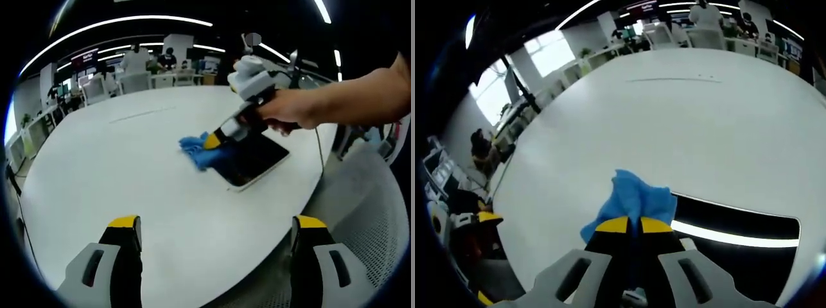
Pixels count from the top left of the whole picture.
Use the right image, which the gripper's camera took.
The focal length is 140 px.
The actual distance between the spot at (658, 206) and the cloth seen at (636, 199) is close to two centimetres.
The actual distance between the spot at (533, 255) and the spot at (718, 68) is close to sixty-six centimetres.
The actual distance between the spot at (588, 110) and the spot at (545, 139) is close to fifteen centimetres.
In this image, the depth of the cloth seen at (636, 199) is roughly twelve centimetres.
